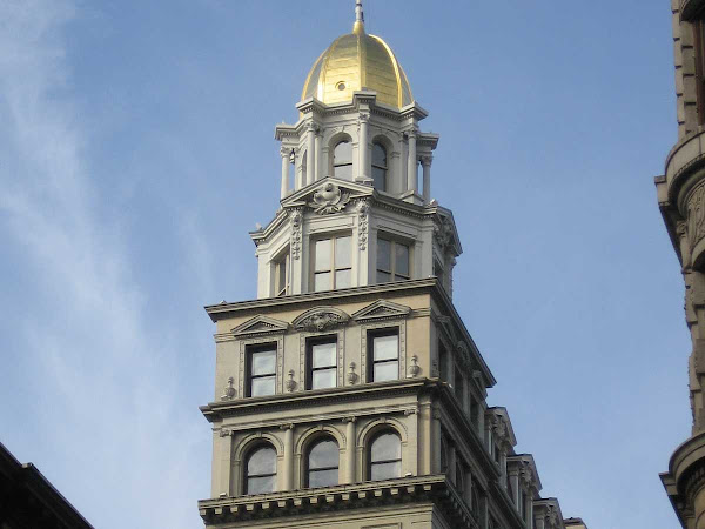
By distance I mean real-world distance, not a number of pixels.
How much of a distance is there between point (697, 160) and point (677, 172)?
0.78 metres

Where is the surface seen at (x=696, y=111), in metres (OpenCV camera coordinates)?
(8.63, -3.85, 52.22)

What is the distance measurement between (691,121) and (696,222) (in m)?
3.14

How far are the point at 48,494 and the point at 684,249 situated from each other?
63.1ft

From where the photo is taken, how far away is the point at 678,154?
167 ft

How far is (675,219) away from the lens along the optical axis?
170ft

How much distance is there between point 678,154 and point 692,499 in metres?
8.92

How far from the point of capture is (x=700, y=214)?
164 feet

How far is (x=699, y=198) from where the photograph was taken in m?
50.3

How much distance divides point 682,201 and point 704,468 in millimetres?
7520

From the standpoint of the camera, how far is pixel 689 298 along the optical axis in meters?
50.3

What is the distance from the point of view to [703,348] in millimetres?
48750

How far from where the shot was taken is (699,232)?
164 ft

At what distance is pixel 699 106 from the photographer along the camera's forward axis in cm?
5212

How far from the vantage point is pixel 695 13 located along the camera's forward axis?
53.2 metres

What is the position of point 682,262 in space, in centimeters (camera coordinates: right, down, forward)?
(814, -4, 5138)

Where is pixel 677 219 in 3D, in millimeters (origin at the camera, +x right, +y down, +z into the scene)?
(8057, -1122, 51594)

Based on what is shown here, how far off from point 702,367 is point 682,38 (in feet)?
31.6
